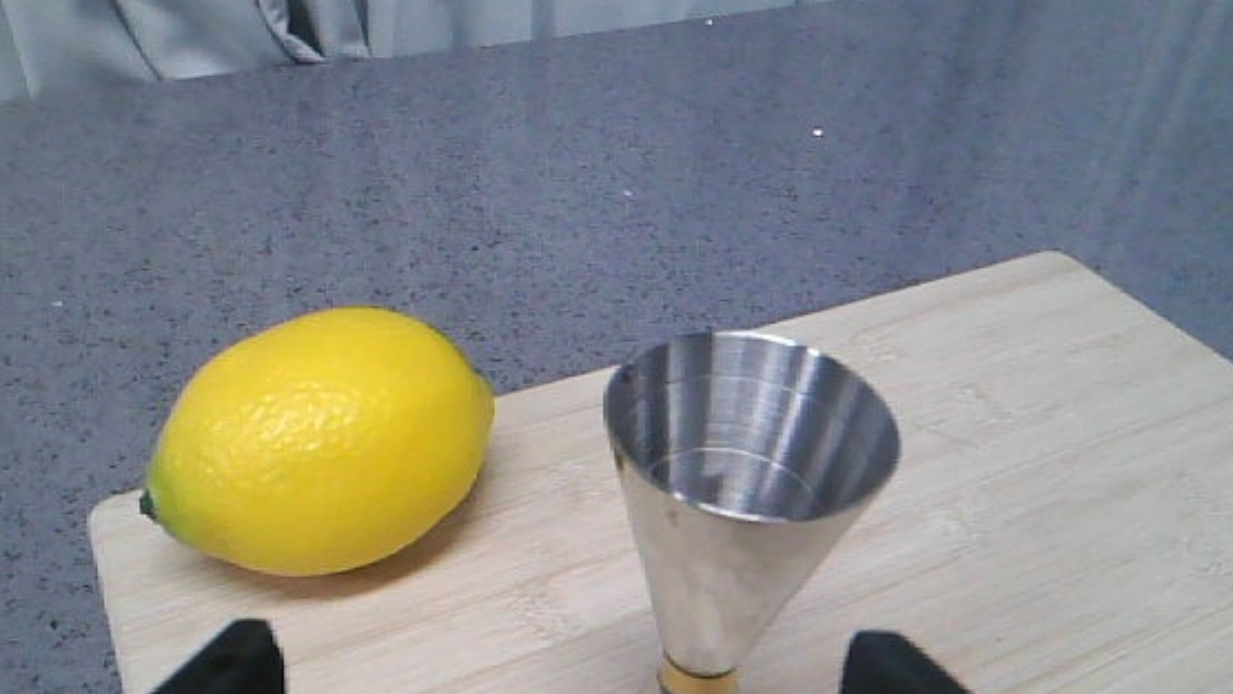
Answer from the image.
**Question:** Before I do anything, I need to know how wide the lemon is. No need to be exact.
**Answer:** 3 in

**Question:** farther from camera: the lemon or the jigger?
**Answer:** the lemon

